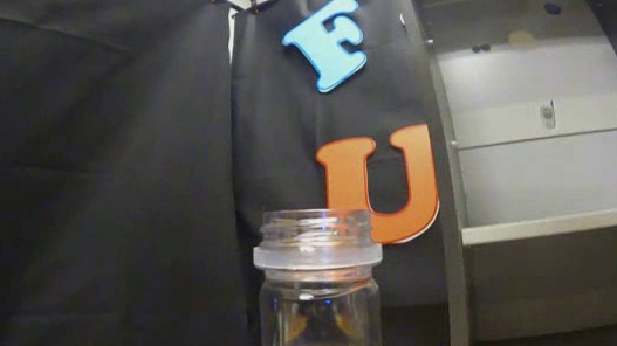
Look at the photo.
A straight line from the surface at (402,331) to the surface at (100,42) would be 1.114 m long.
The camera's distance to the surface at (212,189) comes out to 0.984 m.
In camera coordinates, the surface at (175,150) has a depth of 0.942 m.
